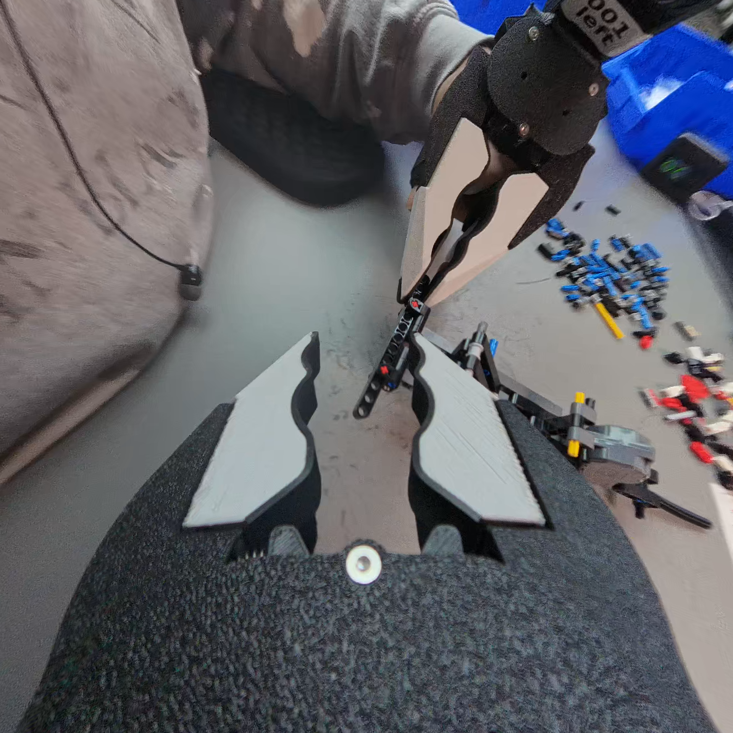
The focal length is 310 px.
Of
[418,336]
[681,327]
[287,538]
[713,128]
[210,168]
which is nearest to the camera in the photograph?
[287,538]

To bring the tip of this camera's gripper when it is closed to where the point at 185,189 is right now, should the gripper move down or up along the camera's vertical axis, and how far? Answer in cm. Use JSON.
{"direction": "up", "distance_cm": 9.7}

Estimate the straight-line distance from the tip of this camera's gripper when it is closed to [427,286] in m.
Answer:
0.066

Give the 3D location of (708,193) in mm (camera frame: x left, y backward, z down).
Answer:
(-510, -458, -258)

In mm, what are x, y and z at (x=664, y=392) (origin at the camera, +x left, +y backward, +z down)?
(-264, -273, 23)

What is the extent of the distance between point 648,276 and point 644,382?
149 millimetres

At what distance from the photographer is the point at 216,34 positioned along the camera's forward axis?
0.255 meters

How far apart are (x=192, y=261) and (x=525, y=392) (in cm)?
22.7

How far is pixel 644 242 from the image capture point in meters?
0.379

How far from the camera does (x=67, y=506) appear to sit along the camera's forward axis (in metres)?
0.149

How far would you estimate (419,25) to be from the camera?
22.4 cm

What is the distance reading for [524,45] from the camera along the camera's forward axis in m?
0.159

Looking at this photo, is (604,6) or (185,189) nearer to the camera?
(604,6)

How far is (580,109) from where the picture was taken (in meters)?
0.169

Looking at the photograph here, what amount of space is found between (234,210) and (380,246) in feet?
0.401

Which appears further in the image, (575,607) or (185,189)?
(185,189)

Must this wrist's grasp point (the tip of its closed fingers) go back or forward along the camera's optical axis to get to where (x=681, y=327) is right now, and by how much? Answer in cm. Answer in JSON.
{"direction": "forward", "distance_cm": 16.5}

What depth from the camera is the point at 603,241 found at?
1.176 ft

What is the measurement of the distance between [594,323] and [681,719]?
32.1 cm

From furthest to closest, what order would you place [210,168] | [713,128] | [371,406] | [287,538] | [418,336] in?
[713,128] > [210,168] > [371,406] > [418,336] > [287,538]

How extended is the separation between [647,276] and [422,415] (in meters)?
0.395

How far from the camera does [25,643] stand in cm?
12.8

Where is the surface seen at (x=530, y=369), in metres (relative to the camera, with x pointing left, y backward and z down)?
(-0.135, -0.252, 0.002)

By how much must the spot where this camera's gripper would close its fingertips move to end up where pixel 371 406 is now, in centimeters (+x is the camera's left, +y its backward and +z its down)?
(-0.3, -1.7, 3.7)

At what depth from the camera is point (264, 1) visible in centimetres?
24.0

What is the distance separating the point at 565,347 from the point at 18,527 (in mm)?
372

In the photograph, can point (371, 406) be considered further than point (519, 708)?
Yes
